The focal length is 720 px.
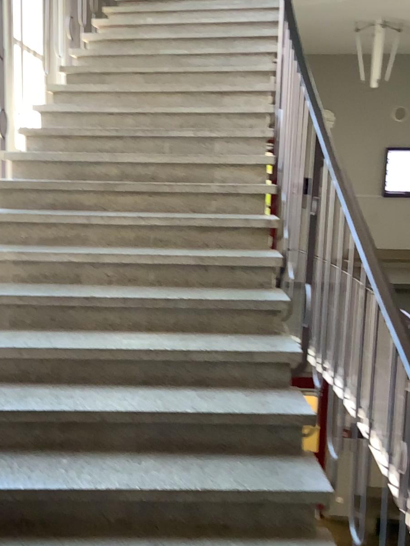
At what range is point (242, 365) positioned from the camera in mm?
2936

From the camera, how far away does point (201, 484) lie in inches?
90.8

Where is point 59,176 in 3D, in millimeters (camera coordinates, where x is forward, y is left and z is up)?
(4229, 853, 565)

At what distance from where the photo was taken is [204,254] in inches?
140

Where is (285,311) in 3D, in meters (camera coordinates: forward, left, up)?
(3.26, -0.36, -0.18)

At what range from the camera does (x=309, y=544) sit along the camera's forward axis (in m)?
2.28

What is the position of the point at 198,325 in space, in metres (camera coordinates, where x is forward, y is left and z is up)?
(3.15, 0.03, -0.23)

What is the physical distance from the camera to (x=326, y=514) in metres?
2.33

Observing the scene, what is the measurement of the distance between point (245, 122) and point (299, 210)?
1.22 metres

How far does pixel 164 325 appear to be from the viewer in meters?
3.14

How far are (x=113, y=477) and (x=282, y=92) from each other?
7.43ft

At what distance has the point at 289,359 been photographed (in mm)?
2996

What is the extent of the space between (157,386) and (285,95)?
5.83ft

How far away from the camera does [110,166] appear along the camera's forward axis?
14.2 ft

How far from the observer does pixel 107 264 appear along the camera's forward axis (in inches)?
138
